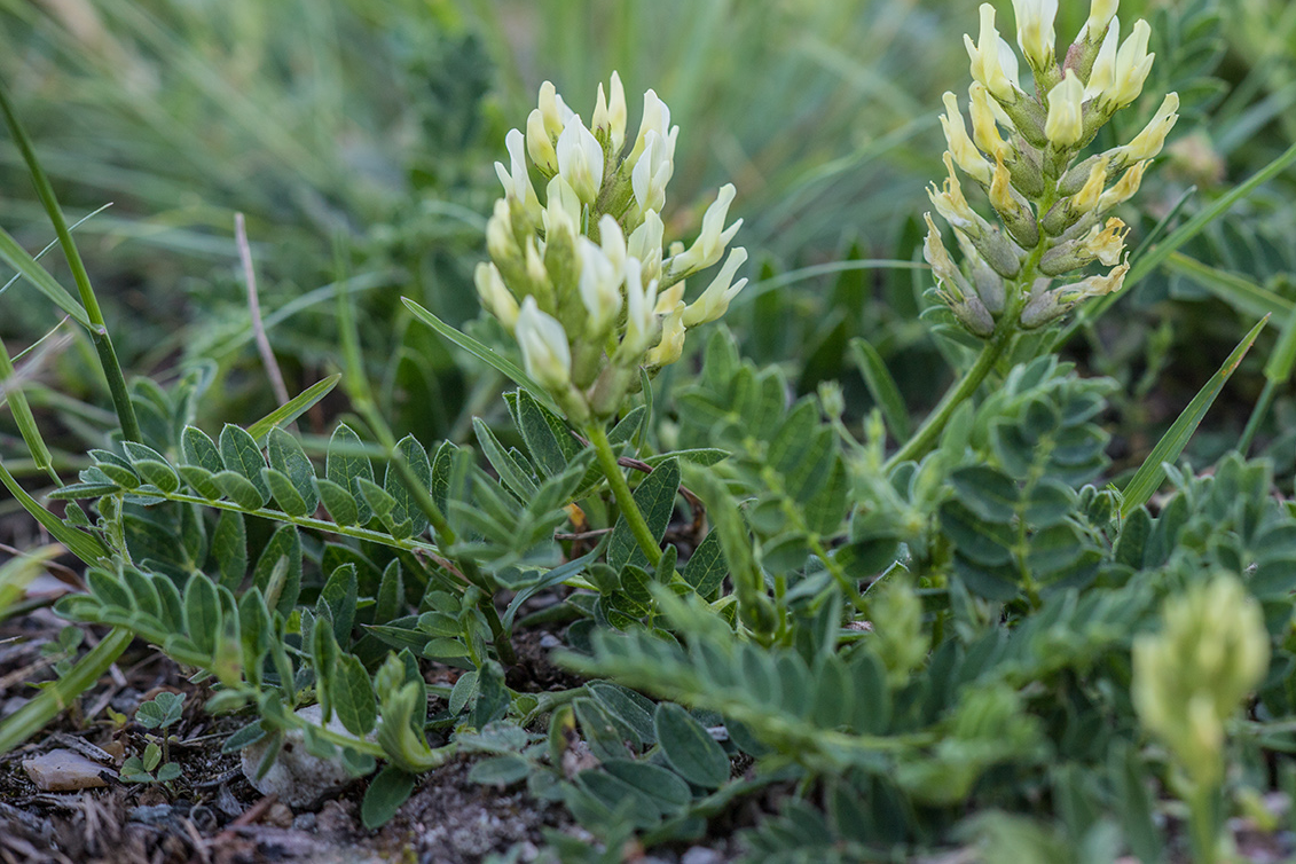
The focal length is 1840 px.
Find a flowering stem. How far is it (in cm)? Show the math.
Position in the image: (622, 492)
Endpoints: (589, 422), (657, 564)
Span in pixels = √((657 - 589)² + (564 - 422)²) = 157 px
Physical span ≈ 1.9 cm
Depth = focal length · physical span / span in pixels = 1840 · 1.9 / 157 = 22.3 cm
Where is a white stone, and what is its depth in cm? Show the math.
Position in the image: (297, 764)
Endpoints: (245, 778), (337, 756)
Span in pixels = √((337 - 245)² + (778 - 756)²) = 95 px
Physical span ≈ 1.3 cm
Depth = focal length · physical span / span in pixels = 1840 · 1.3 / 95 = 25.2 cm
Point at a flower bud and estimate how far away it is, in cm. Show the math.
Position in the image: (1199, 672)
Endpoints: (1178, 763), (1223, 574)
Span in pixels = √((1223 - 1178)² + (763 - 574)²) = 194 px
Physical span ≈ 2.0 cm
Depth = focal length · physical span / span in pixels = 1840 · 2.0 / 194 = 19.0 cm
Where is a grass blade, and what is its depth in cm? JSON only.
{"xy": [1199, 224], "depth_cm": 25.3}
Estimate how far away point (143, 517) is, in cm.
24.4
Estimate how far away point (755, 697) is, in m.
0.204
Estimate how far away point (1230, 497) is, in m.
0.225
